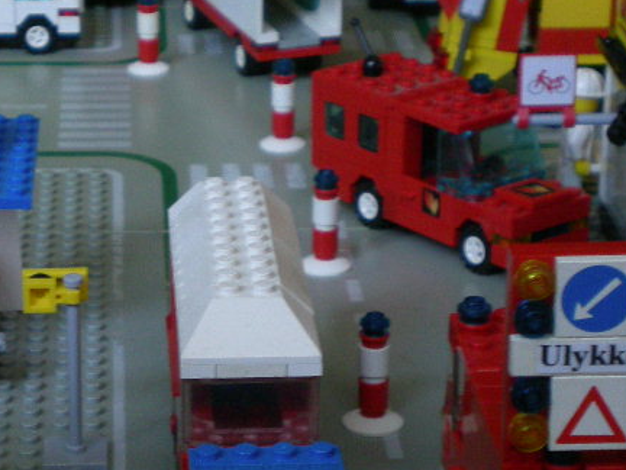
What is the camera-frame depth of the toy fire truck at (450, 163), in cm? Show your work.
Opposite edges: (310, 102), (588, 225)
Actual span across the view ~ 9.3 cm
Span in the image = sqrt((588 - 310)**2 + (225 - 102)**2) = 304 px
Focal length ~ 2400 px
Distance = focal length * actual span / span in the image = 2400 * 9.3 / 304 = 73.4 cm
